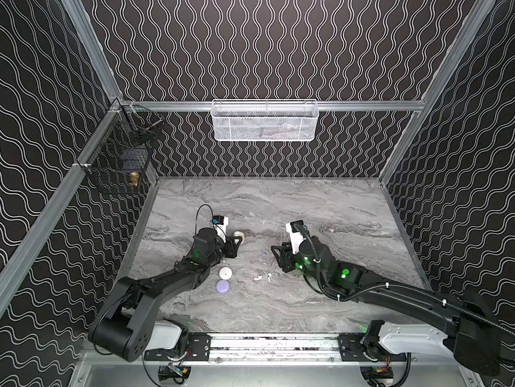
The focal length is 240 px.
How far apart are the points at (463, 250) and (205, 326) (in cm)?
86.8
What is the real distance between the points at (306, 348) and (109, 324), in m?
0.596
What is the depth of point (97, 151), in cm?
77.1
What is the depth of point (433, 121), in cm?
92.9
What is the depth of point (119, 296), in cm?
45.8
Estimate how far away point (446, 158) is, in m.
0.843
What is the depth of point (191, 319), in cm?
82.0
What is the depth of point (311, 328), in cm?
80.4
